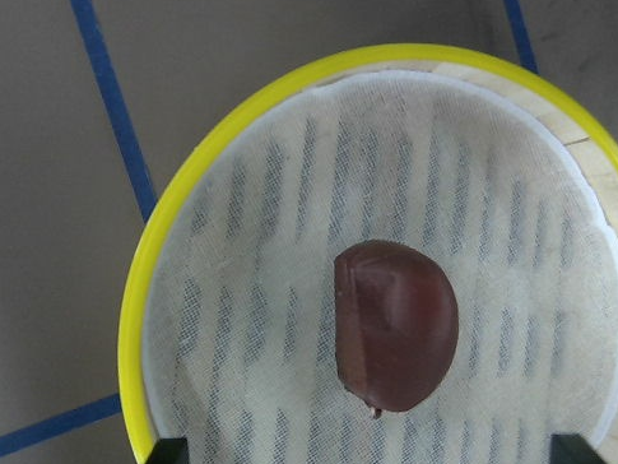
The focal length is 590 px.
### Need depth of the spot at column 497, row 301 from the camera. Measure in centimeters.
approximately 26 cm

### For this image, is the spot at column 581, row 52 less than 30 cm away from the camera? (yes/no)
no

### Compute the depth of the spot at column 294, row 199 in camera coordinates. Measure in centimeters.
approximately 24 cm

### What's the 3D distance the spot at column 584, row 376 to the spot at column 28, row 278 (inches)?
approximately 11 in

